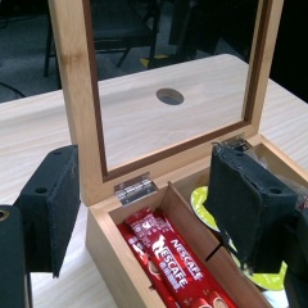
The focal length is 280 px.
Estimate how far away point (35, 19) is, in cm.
202.1
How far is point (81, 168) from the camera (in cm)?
21.9
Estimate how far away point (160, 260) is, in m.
0.229
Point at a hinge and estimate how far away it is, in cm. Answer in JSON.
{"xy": [136, 188], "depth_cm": 25.3}
